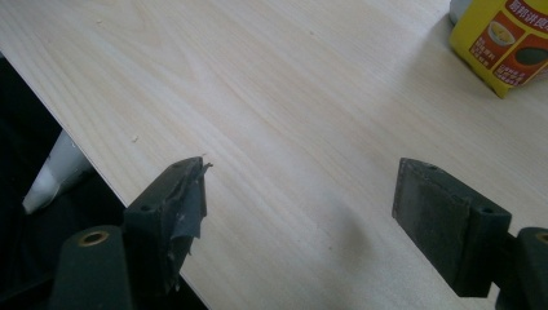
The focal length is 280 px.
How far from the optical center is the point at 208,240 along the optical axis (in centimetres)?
11.3

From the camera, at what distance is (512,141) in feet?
0.485

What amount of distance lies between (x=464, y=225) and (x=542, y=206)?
0.106m

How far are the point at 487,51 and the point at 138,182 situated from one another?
0.190m

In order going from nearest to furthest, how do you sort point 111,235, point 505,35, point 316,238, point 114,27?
1. point 111,235
2. point 316,238
3. point 505,35
4. point 114,27

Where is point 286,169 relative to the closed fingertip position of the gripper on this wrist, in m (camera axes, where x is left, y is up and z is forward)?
(0.003, 0.000, 0.017)

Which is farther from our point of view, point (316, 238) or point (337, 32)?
point (337, 32)

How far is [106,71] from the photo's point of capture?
0.481 feet

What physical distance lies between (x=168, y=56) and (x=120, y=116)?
44 mm

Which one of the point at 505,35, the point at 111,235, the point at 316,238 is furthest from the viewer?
the point at 505,35

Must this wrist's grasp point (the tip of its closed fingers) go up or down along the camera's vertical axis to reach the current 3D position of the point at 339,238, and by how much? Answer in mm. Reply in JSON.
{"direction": "down", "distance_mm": 28}

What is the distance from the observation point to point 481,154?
0.143 meters

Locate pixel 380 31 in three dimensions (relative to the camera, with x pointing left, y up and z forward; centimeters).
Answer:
(-6.8, 7.9, 17.8)

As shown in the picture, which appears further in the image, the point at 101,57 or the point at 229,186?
the point at 101,57

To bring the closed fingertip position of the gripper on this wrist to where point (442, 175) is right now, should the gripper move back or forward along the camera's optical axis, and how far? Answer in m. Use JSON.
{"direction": "back", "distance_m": 0.031}

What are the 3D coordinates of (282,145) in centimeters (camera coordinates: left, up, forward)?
(-0.4, 0.5, 13.5)

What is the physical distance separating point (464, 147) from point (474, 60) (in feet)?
0.186

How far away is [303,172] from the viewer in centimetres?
13.0

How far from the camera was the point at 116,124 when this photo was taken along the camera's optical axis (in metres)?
0.133

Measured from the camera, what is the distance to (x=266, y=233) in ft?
0.381

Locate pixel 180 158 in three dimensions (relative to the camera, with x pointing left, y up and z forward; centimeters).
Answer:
(4.2, -0.2, 12.8)

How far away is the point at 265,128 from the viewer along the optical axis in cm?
13.9

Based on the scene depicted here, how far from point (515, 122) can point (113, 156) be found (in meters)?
0.209

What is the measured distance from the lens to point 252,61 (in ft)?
0.517

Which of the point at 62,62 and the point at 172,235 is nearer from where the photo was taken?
the point at 172,235

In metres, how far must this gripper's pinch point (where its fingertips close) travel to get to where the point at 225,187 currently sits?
0.033
